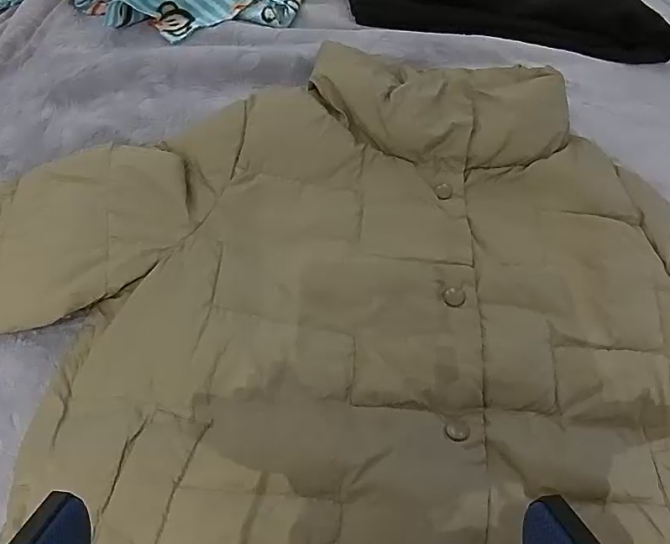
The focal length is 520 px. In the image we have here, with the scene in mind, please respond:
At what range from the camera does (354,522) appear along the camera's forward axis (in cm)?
25.8

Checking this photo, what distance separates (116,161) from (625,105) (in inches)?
21.54

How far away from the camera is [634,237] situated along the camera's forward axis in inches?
15.36

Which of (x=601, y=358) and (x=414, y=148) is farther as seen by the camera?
(x=414, y=148)

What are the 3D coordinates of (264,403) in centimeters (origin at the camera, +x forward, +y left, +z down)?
(29.9, 4.2, 7.8)

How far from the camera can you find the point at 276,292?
0.346 m

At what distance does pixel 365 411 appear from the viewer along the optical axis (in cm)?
30.2

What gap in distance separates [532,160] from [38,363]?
421 millimetres

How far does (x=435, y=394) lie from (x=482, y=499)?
71 millimetres

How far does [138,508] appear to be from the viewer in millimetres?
253

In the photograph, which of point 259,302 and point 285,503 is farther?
point 259,302

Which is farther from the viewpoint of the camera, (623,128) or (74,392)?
(623,128)

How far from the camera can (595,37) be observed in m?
0.580

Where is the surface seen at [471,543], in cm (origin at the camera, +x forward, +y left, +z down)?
(25.7, -8.0, 15.0)

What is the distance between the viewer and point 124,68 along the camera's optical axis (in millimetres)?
482

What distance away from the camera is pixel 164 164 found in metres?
0.385

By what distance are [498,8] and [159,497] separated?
62.8cm

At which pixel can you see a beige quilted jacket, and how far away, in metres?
(381, 379), 0.316 metres
